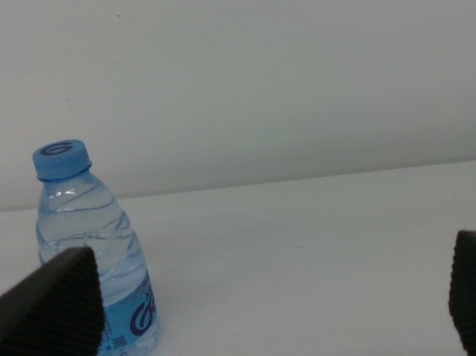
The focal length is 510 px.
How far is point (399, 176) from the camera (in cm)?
59.6
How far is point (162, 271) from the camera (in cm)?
46.9
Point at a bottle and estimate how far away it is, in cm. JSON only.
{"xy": [83, 219], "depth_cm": 32.6}
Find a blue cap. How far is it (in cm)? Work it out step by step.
Position in the image: (60, 158)
Endpoints: (36, 166), (86, 153)
Size in the image = √((86 - 36)² + (166 - 153)²) = 52 px
True size ≈ 3.2 cm
Distance = focal length · true size / size in the image = 510 · 3.2 / 52 = 31.4 cm
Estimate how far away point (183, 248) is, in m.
0.502
